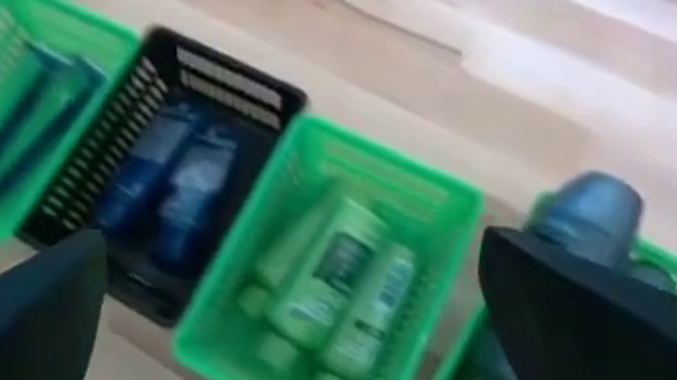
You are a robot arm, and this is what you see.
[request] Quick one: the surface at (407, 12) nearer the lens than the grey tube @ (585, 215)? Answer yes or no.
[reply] no
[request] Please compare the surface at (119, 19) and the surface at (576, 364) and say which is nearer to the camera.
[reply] surface at (576, 364)
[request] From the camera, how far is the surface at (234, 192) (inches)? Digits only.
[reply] 15.4
